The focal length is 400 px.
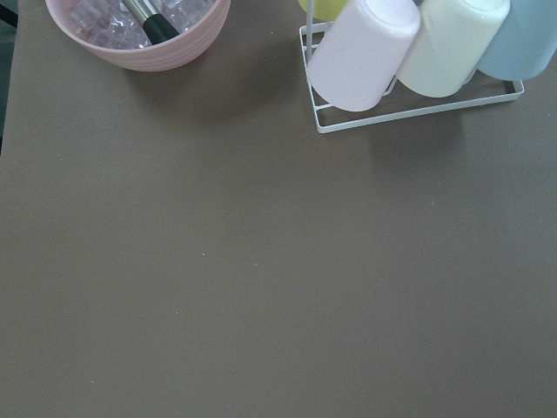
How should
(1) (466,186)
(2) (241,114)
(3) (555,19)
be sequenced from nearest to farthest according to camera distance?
(3) (555,19) → (1) (466,186) → (2) (241,114)

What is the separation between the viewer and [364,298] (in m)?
0.412

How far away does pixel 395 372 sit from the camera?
0.394 meters

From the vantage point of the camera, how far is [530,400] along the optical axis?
0.380m

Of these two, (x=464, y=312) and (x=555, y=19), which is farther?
(x=464, y=312)

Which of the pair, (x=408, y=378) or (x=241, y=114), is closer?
(x=408, y=378)

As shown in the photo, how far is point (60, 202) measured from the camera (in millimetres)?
457

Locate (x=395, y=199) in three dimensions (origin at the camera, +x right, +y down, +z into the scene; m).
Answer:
(0.125, -0.012, 0.433)

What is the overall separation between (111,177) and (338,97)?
0.890ft

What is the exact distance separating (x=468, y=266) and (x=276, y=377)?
224 millimetres

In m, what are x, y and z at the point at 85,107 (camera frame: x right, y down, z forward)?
(-0.231, -0.124, 0.483)

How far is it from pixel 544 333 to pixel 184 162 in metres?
0.411

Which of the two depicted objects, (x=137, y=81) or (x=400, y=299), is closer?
(x=400, y=299)

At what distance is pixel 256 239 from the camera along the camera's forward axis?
17.04 inches

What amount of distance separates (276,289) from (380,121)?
0.715ft

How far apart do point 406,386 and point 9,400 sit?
40.0cm

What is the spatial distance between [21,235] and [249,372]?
0.966 ft

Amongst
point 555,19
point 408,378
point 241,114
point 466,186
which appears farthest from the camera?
point 241,114

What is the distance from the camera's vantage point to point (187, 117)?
0.471m

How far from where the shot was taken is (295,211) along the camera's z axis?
0.437m

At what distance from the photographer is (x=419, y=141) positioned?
44.6 cm

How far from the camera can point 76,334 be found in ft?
1.385

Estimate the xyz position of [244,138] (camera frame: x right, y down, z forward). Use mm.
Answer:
(-39, -83, 461)
